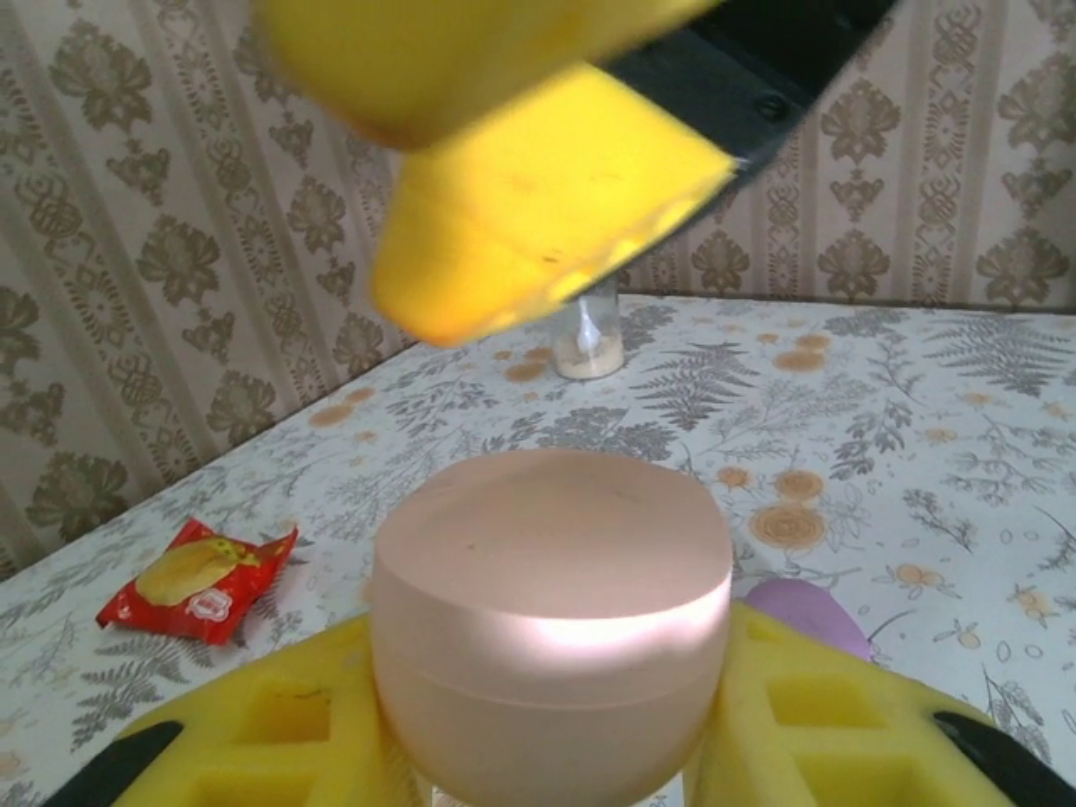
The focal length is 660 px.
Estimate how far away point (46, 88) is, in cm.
44.1
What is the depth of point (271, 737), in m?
0.07
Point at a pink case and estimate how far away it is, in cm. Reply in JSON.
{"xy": [553, 589], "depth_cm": 5.8}
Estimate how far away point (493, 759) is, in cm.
5.6
